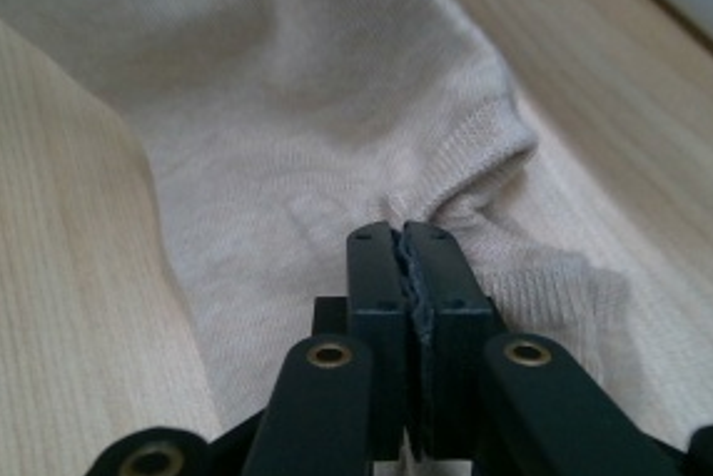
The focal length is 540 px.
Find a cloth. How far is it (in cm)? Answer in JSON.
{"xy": [302, 76], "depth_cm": 11.4}
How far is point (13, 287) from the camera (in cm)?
13.3
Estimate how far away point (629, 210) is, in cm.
12.1
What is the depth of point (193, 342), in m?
0.115
